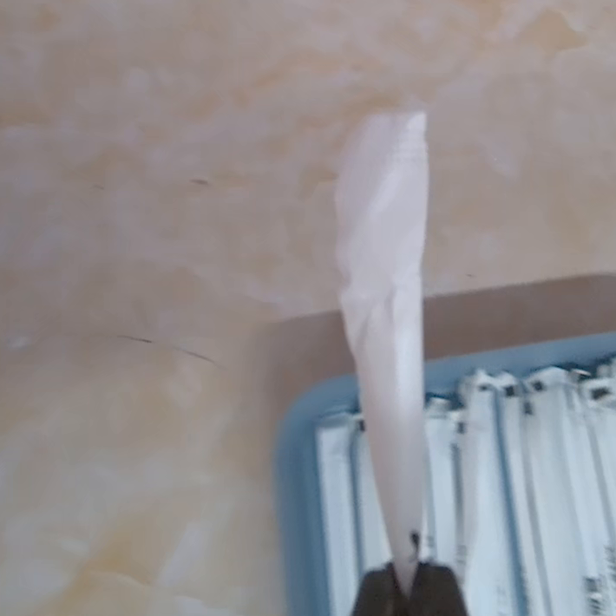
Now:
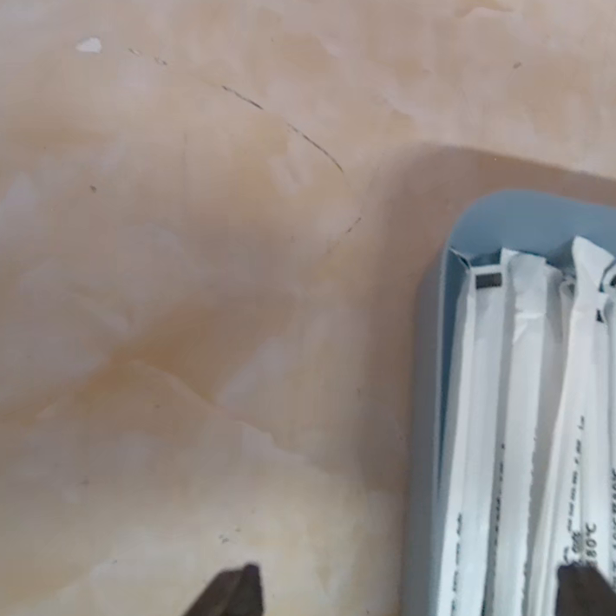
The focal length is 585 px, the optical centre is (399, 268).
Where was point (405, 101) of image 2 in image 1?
[267, 291]
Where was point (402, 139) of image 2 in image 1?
[269, 325]
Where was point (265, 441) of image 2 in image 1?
[198, 605]
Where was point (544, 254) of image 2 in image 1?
hidden
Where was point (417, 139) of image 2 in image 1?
[282, 320]
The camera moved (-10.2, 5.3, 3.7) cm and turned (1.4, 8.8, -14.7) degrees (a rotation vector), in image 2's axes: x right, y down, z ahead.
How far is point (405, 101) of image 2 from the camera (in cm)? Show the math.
Match in image 1: (267, 291)
Lens distortion: small, but non-square pixels can throw off triangulation
Depth by eye ≈ 21.3 cm
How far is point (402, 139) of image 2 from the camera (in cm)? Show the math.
Match in image 1: (269, 325)
Lens distortion: small, but non-square pixels can throw off triangulation
Depth by eye ≈ 20.9 cm
